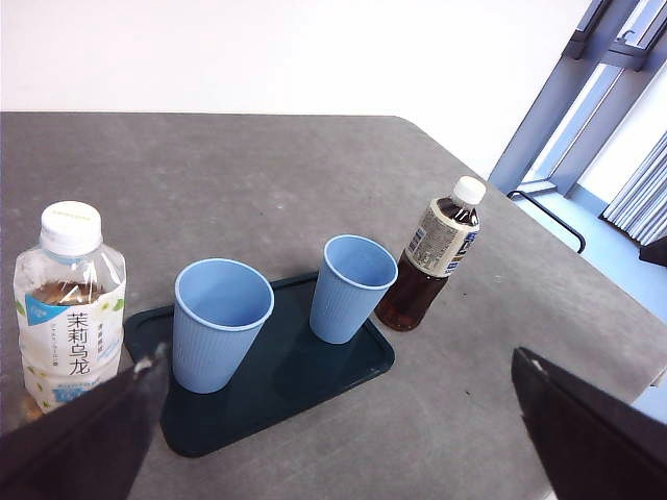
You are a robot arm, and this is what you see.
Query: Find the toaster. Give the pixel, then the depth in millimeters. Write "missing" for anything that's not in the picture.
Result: missing
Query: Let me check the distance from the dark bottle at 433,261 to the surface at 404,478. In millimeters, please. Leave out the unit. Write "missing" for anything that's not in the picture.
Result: 230
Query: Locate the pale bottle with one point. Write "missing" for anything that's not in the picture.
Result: 68,302
